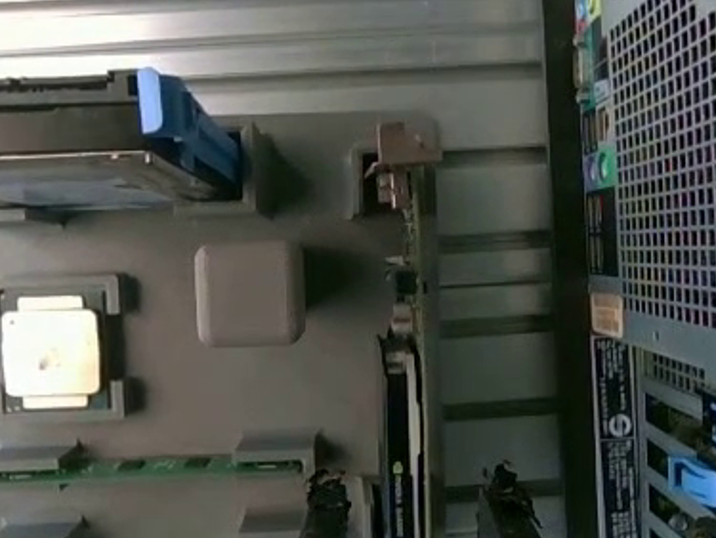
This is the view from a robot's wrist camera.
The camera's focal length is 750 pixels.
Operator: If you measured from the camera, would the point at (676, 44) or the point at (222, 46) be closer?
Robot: the point at (676, 44)
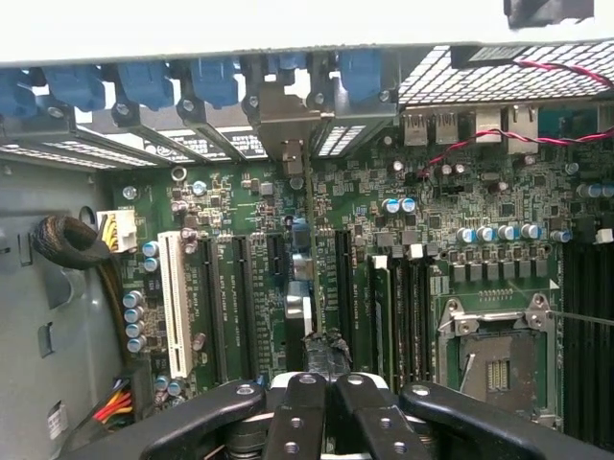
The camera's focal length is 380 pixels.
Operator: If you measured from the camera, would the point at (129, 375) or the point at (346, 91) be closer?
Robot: the point at (346, 91)
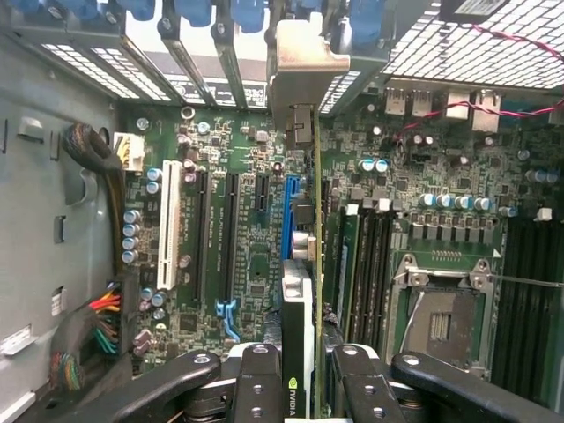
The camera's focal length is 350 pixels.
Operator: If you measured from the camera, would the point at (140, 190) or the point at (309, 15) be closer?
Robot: the point at (309, 15)
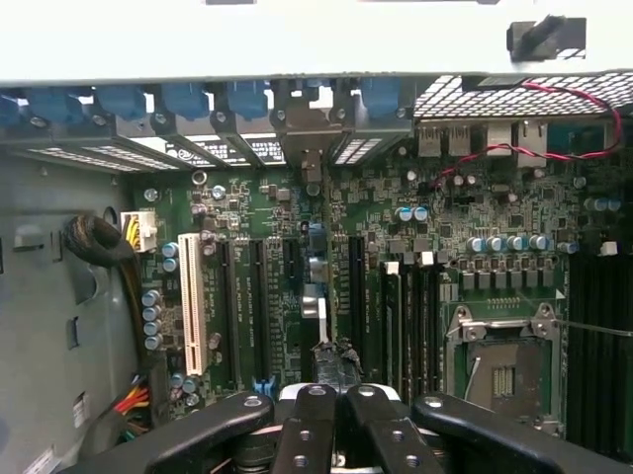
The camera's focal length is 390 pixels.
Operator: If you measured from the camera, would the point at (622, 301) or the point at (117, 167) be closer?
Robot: the point at (117, 167)
